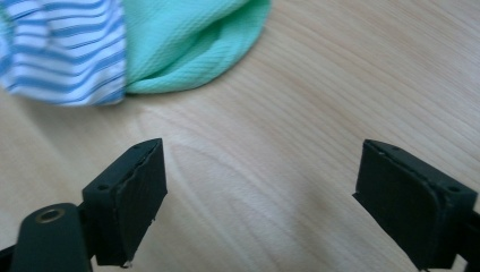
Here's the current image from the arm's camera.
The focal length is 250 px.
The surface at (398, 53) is 0 cm above the table.
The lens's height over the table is 12 cm.
